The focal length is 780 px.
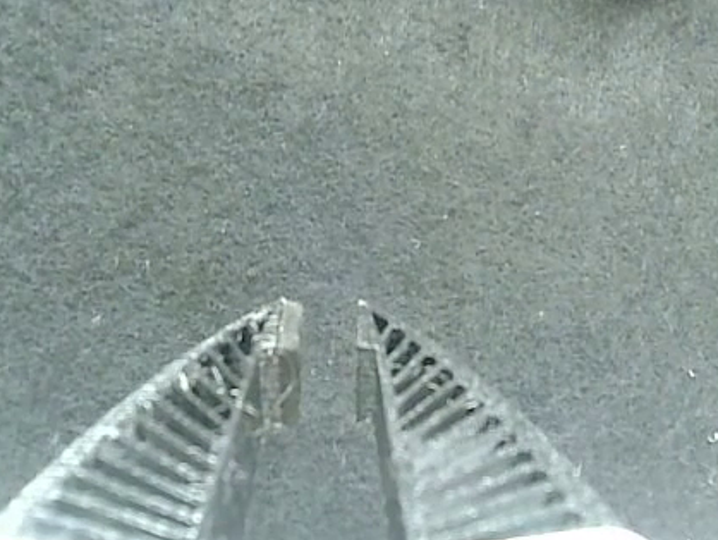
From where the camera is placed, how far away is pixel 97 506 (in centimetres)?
9.0

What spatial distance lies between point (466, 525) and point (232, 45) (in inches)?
5.10

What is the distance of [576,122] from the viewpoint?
7.36 inches

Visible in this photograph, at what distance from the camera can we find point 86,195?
17.3cm

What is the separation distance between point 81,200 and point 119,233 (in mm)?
11

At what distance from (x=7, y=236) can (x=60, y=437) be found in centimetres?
4.5

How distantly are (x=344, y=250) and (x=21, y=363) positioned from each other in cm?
7.4

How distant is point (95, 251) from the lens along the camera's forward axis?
17.1 centimetres

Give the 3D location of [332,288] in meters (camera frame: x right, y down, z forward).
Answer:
(-0.006, 0.004, 0.176)

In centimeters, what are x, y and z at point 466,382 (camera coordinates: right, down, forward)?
(1.5, 1.6, 11.2)

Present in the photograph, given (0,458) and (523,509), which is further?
(0,458)

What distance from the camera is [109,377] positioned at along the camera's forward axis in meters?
0.169

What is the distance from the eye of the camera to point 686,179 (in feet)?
0.617

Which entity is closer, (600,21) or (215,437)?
(215,437)

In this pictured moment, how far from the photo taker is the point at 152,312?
171 mm

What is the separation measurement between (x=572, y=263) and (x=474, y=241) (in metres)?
0.023

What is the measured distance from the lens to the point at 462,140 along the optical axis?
184 mm

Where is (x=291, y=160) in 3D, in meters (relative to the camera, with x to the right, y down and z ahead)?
(-0.016, -0.026, 0.181)

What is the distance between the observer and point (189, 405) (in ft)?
0.350

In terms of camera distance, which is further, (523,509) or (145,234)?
(145,234)

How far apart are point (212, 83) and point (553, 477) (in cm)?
12.2
